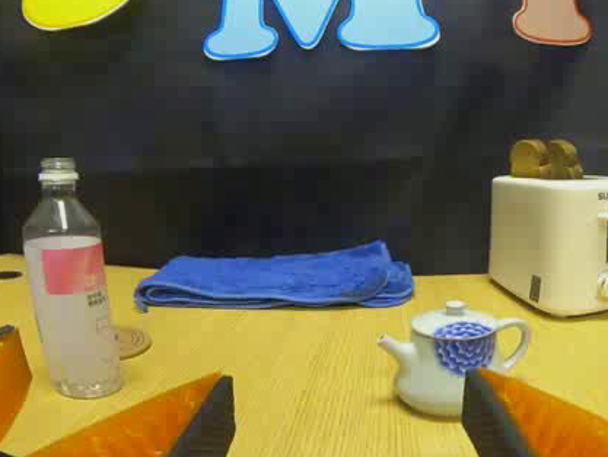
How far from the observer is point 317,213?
0.561 m

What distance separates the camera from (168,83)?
56.9 cm

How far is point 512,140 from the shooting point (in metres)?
0.530

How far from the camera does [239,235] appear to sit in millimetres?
577

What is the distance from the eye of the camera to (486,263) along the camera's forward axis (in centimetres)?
57.0

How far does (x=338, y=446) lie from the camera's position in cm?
26.0

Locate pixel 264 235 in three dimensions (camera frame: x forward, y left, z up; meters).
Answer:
(0.574, 0.049, -0.011)

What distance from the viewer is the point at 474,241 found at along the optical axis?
0.563 meters

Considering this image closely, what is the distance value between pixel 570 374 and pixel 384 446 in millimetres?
168

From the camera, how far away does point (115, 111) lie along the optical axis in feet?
1.937

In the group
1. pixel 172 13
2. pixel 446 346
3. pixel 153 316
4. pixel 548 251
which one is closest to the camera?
pixel 446 346

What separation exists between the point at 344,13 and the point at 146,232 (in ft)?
1.369

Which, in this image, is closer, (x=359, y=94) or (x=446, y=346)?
(x=446, y=346)

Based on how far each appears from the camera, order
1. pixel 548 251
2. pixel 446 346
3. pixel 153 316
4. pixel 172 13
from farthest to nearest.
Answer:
pixel 172 13 → pixel 153 316 → pixel 548 251 → pixel 446 346

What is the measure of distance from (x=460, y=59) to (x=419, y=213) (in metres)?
0.224

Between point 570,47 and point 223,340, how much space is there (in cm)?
58.4

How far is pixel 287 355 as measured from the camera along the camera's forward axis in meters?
0.392

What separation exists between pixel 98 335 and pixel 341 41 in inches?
17.33

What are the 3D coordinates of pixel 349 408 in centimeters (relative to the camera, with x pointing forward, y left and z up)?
(30.5, -2.9, -14.4)

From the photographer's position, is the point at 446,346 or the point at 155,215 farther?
the point at 155,215

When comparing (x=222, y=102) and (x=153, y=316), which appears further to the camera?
(x=222, y=102)

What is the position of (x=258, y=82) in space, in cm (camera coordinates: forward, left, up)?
(52.7, 5.6, 19.5)

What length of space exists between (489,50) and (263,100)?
0.954ft
